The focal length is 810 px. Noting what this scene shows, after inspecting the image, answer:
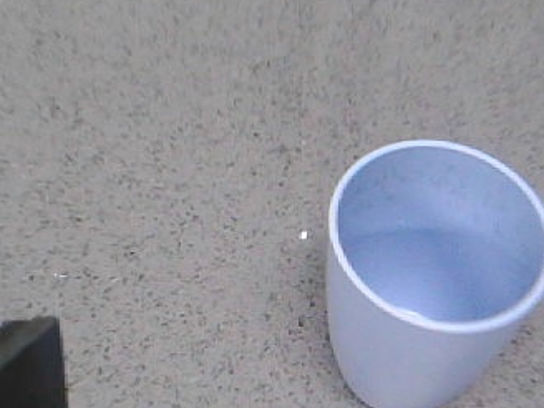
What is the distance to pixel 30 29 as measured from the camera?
1.566 ft

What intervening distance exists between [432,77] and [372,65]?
36 millimetres

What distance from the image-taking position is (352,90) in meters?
0.458

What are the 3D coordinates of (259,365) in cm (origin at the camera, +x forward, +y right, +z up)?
(35.7, -0.5, -7.0)

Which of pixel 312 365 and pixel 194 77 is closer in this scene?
pixel 312 365

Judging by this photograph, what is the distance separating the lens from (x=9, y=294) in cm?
37.5

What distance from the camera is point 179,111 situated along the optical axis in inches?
17.45

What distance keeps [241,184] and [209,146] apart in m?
0.030

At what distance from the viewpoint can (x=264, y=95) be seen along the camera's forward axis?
45.3 centimetres

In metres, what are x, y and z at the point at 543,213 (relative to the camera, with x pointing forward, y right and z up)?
(0.278, 0.095, -0.003)

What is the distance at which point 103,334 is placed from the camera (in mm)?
365

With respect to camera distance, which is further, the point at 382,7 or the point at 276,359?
the point at 382,7

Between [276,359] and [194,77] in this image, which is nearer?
[276,359]

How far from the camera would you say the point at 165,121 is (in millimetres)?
439

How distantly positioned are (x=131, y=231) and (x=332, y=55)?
0.162m

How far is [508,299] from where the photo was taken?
301mm

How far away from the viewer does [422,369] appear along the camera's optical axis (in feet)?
0.931

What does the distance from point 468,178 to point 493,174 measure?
1.1 centimetres

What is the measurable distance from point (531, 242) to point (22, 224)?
238 mm

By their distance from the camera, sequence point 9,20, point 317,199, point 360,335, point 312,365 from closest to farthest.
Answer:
point 360,335
point 312,365
point 317,199
point 9,20

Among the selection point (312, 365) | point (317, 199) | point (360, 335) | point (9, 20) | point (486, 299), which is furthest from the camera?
point (9, 20)

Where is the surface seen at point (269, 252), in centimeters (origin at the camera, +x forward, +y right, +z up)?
(39.2, -0.1, -2.3)
